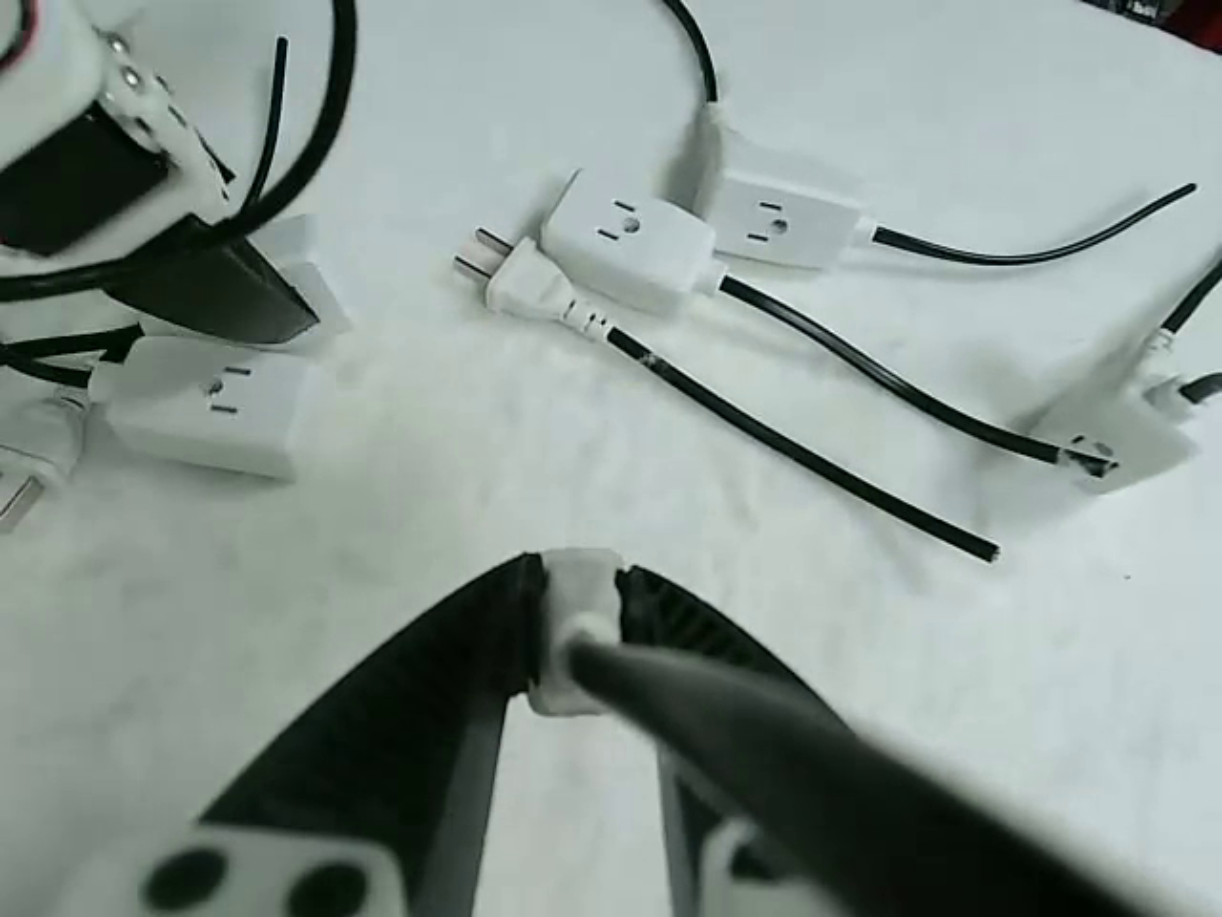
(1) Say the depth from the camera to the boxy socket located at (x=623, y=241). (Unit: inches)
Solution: 10.2
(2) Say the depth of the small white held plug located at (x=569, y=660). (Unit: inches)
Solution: 4.4
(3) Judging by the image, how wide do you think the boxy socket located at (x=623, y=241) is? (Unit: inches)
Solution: 1.3
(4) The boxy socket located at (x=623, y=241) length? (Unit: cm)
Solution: 5.0
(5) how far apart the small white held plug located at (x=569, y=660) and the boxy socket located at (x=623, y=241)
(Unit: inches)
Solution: 6.7
